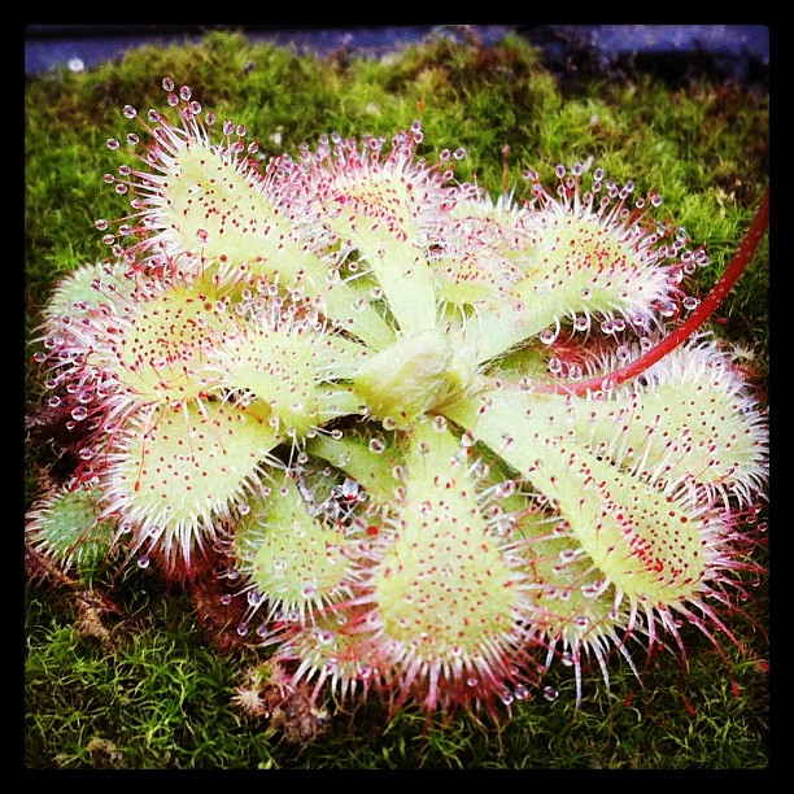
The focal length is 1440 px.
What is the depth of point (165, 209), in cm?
8.3
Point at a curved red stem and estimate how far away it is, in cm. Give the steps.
Pixel: (690, 319)
Edges: (579, 395), (768, 226)
Span in the image = √((768 - 579)² + (395 - 226)²) = 254 px
Real span ≈ 1.5 cm
Distance = focal length · real span / span in the image = 1440 · 1.5 / 254 = 8.5 cm
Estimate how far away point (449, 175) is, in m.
0.091
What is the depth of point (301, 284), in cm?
8.3
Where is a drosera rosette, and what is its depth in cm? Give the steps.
Pixel: (411, 411)
Edges: (69, 276), (749, 541)
Span in the image = √((749 - 69)² + (541 - 276)²) = 730 px
Real span ≈ 4.1 cm
Distance = focal length · real span / span in the image = 1440 · 4.1 / 730 = 8.1 cm
